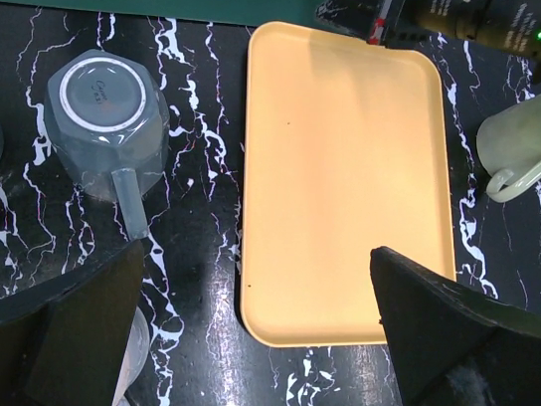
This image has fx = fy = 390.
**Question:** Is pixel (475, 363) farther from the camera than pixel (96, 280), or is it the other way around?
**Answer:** pixel (96, 280)

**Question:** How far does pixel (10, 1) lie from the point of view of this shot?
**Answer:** about 32.0 cm

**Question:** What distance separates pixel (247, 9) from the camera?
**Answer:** about 38.8 cm

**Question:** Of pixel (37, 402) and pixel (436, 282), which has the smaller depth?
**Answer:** pixel (37, 402)

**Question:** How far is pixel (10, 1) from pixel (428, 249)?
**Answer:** about 44.6 cm

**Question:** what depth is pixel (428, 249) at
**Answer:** about 40.0 cm

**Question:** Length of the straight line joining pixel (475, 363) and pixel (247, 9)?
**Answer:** about 38.9 cm

